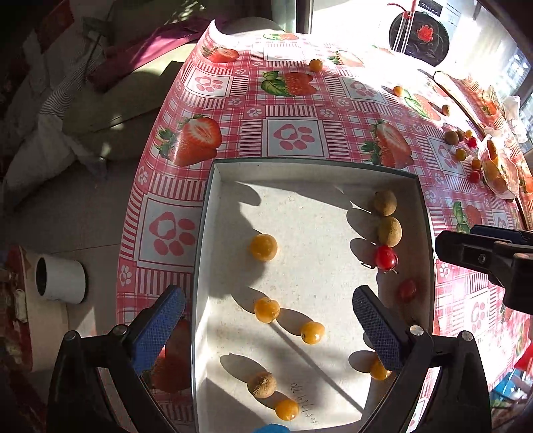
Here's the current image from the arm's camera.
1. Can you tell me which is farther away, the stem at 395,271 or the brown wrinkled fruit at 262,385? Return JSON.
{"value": "stem"}
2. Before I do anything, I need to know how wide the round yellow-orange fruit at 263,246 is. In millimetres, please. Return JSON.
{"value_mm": 25}
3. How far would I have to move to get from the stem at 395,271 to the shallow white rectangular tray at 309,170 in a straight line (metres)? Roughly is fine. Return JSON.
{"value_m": 0.13}
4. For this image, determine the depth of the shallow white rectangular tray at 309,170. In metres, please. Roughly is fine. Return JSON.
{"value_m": 0.19}
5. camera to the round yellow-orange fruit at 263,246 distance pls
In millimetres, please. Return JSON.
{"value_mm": 174}
